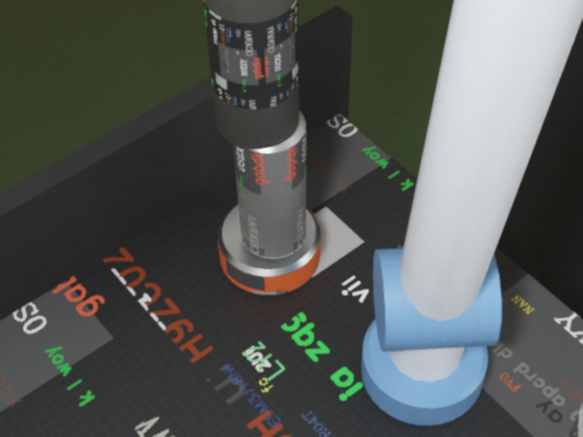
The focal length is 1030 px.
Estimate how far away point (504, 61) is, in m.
0.44
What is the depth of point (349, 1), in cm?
219.4
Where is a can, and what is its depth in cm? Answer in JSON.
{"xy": [273, 196], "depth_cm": 76.3}
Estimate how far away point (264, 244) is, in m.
0.81
